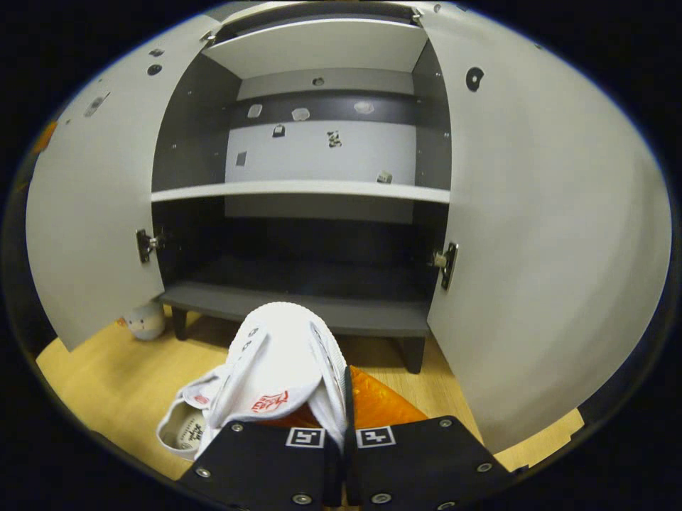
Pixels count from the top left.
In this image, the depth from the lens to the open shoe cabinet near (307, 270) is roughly 18.8 in.
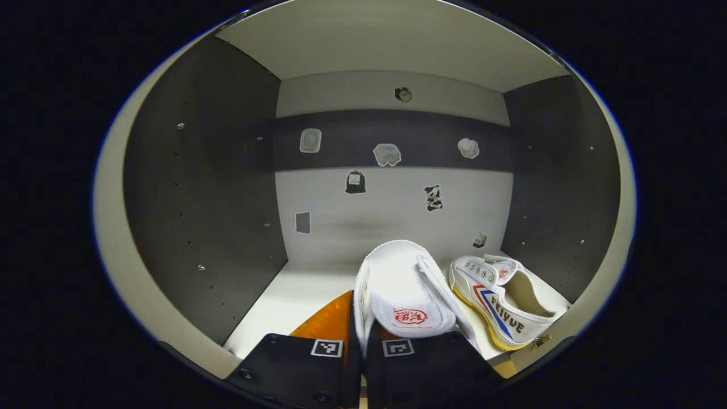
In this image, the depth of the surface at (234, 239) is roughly 7.5 in.
